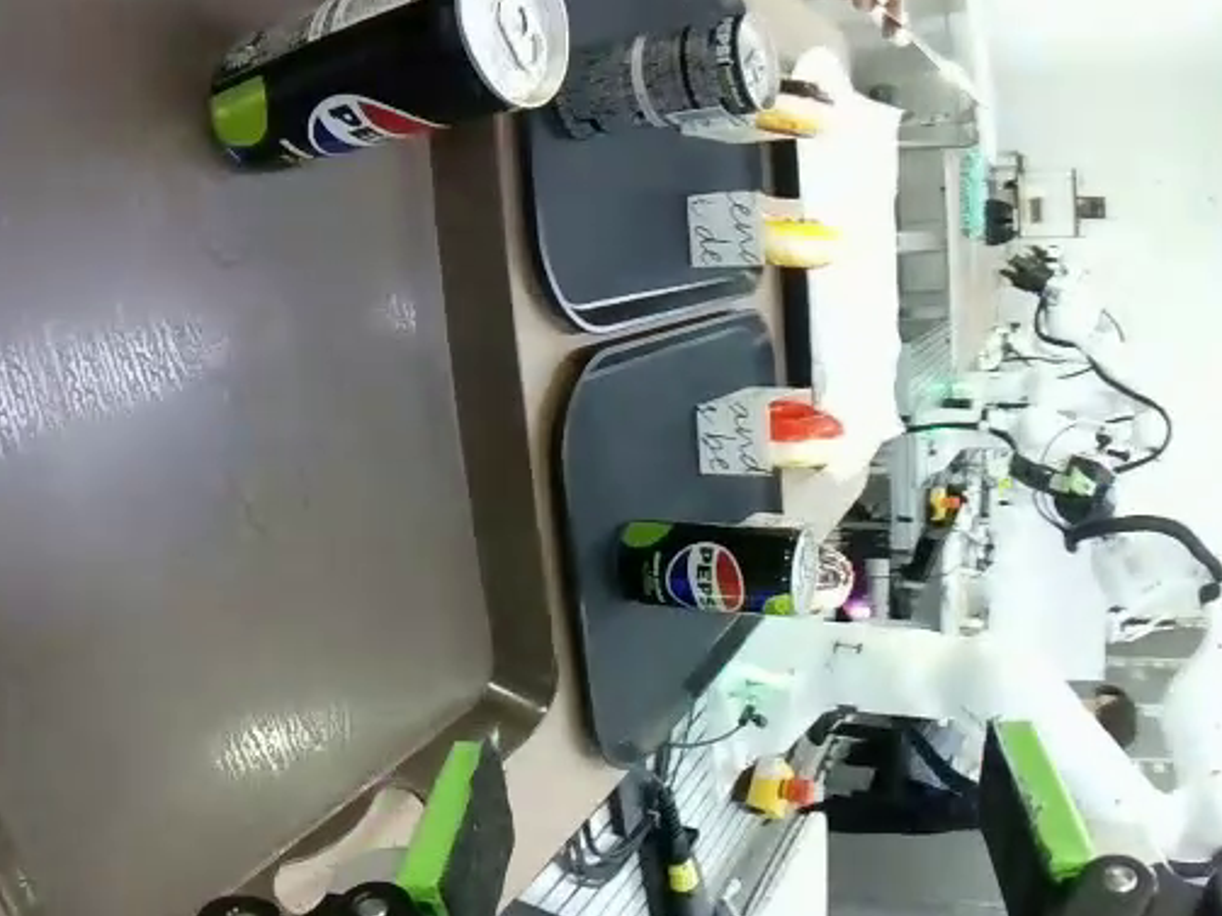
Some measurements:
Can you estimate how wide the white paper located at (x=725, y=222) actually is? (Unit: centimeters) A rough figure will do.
5 centimeters or so.
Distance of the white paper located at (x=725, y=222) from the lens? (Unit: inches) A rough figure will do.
Somewhere near 23 inches.
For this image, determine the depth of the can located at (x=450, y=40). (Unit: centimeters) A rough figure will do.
Maybe 19 centimeters.
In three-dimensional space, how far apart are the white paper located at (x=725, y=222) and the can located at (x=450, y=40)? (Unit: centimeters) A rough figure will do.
About 41 centimeters, straight-line.
